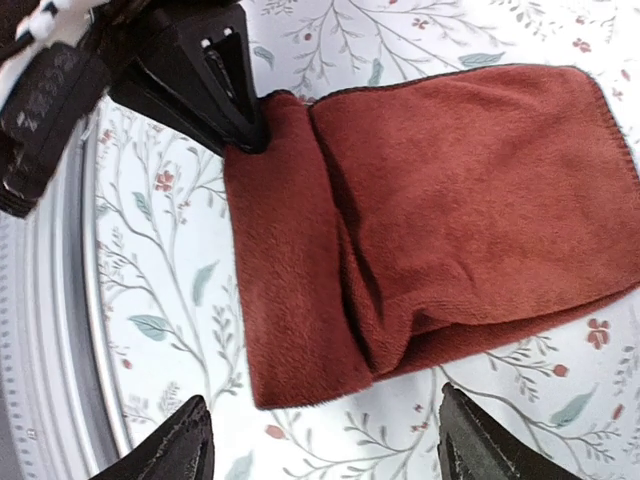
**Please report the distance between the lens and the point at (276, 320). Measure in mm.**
124

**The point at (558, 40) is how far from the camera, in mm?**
173

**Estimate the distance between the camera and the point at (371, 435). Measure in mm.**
144

